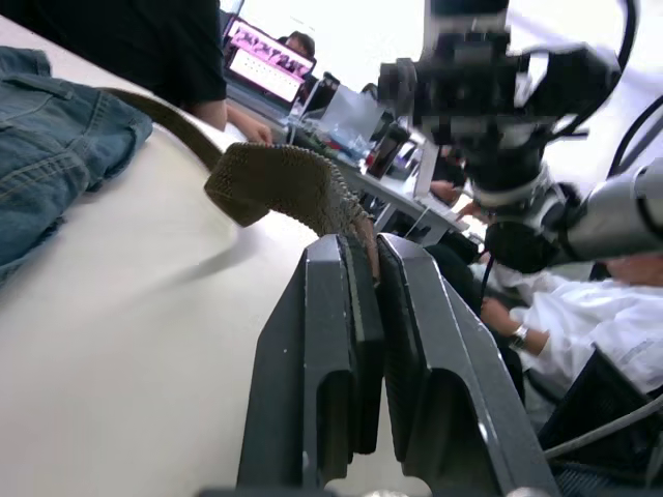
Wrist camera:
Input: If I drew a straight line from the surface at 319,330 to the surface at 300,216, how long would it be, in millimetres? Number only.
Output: 81
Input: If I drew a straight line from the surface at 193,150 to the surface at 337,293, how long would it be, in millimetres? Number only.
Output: 464
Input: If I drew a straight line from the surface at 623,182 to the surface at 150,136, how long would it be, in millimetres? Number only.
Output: 462
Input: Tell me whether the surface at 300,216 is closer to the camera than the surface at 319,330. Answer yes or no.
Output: No
